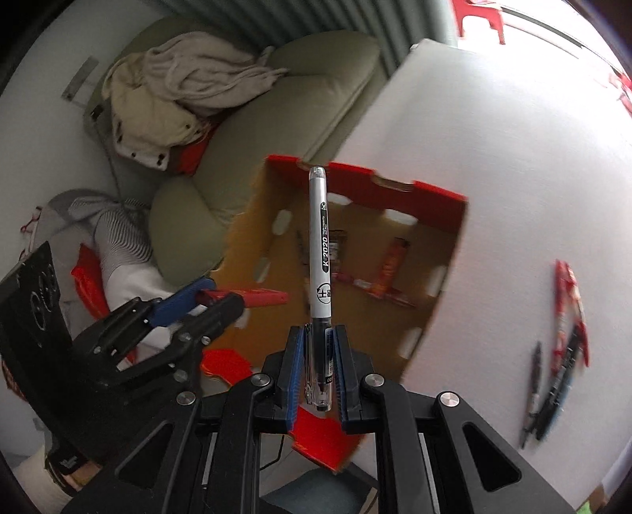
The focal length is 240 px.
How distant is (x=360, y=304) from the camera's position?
0.945ft

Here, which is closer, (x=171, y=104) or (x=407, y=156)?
(x=407, y=156)

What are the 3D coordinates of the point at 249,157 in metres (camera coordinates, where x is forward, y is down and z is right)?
(0.567, -0.288, -0.170)

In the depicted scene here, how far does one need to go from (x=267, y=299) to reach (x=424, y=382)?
0.203 metres

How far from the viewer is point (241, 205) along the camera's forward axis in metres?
0.574

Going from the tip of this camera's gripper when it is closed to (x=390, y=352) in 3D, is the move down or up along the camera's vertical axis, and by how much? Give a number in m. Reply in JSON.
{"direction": "down", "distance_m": 0.062}

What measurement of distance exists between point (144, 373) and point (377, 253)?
10.48 inches

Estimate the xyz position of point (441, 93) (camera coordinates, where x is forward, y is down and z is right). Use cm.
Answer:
(28.6, -29.3, 21.0)

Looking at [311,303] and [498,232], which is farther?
[498,232]

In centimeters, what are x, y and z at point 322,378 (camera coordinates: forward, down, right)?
(11.0, 5.4, 0.3)

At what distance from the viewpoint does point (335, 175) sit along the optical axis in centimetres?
25.6

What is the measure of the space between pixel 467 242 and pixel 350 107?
56.4 cm

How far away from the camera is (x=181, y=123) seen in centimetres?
59.6

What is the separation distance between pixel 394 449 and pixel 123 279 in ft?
2.330

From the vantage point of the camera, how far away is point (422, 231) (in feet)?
0.886

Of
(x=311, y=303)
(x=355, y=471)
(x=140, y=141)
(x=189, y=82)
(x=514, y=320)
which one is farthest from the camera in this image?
(x=140, y=141)

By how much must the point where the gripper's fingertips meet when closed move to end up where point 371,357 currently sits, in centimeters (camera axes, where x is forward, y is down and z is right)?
(14.1, 6.9, 6.6)

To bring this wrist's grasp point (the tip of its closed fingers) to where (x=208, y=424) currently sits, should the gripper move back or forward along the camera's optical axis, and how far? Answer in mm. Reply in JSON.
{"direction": "back", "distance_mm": 71}

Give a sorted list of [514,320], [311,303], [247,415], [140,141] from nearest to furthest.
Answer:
[247,415] < [311,303] < [514,320] < [140,141]

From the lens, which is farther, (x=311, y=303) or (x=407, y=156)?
(x=407, y=156)

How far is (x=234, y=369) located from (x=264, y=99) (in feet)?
2.306

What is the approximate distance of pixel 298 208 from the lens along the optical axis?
354 millimetres

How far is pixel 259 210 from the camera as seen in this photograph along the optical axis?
0.315m

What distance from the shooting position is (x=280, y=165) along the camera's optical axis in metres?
0.290

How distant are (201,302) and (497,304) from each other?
0.977 feet

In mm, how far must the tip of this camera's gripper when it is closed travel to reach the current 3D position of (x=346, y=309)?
170

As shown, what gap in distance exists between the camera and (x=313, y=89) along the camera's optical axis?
51.8 centimetres
